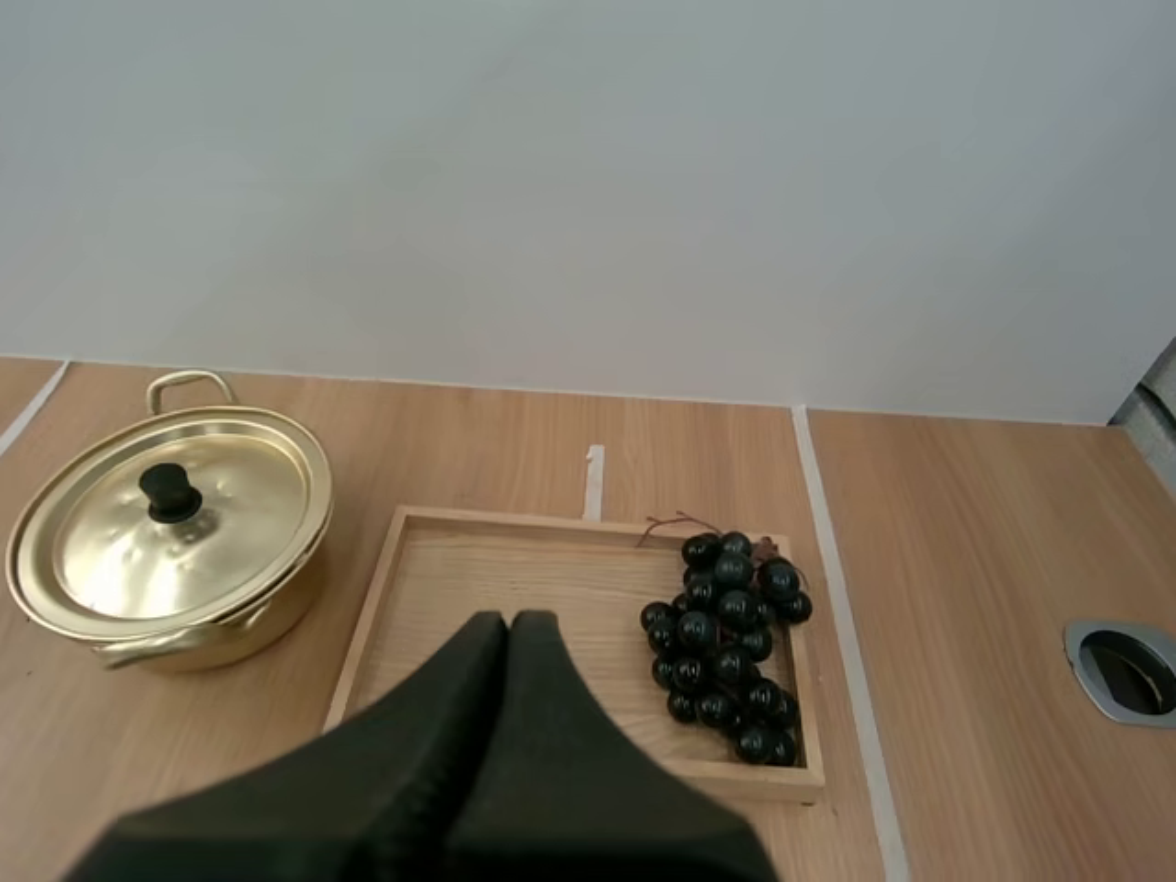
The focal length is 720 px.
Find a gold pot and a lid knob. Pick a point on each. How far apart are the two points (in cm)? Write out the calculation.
Gold pot: at (160, 550), depth ≈ 38.5 cm
Lid knob: at (173, 497), depth ≈ 39.0 cm
Gap in the image plane ≈ 2.9 cm
Depth gap = 39.0 − 38.5 = 0.5 cm
Distance = √(gap in the image plane² + depth gap²) = √(2.9² + 0.5²) = 2.9 cm
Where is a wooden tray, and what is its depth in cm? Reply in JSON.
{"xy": [451, 565], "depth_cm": 46.5}
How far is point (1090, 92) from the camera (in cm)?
40.8
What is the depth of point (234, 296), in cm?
54.6
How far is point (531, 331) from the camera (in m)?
0.56
